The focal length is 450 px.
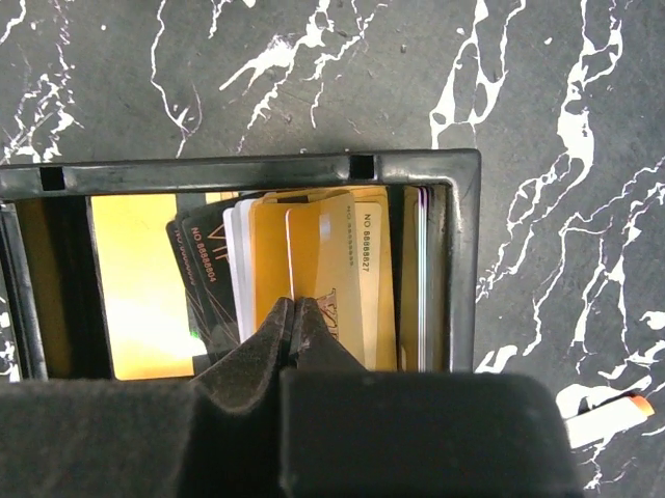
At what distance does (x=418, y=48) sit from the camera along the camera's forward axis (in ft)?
0.65

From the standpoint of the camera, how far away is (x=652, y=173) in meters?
0.21

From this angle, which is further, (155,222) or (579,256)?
(579,256)

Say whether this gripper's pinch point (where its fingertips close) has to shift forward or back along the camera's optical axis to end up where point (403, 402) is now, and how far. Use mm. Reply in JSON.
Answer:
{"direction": "back", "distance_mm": 116}

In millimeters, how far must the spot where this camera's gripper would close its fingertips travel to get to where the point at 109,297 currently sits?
98

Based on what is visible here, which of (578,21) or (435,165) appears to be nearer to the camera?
(435,165)

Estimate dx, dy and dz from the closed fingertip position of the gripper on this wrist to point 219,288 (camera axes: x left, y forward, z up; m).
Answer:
(0.037, 0.048, 0.002)

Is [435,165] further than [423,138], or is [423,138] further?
[423,138]

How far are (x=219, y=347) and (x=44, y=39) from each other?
155 millimetres

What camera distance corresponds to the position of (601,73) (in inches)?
8.02

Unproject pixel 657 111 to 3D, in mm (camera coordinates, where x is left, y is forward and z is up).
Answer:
(-148, 208, 63)

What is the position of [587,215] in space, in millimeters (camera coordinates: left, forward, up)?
(-121, 216, 16)

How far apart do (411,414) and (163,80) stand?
202mm

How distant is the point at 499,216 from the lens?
214mm

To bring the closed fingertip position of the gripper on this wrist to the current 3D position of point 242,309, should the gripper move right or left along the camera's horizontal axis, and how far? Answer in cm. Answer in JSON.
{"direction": "left", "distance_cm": 2.7}

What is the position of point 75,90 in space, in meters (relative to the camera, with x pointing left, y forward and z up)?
(0.114, 0.195, 0.070)

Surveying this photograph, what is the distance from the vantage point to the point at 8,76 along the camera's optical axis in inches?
7.58

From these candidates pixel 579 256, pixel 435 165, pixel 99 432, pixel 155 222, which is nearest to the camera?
pixel 99 432

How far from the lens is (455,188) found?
0.444 ft

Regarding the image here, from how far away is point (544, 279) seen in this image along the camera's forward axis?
0.22 metres

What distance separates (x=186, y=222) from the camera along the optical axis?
19.0cm

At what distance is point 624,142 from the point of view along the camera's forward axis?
0.21m

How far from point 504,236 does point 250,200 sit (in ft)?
0.39

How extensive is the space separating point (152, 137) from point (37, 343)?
9.8 centimetres

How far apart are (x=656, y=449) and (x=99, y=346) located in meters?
0.29

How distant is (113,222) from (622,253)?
0.775 feet

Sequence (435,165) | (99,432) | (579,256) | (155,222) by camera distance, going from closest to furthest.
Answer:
(99,432)
(435,165)
(155,222)
(579,256)
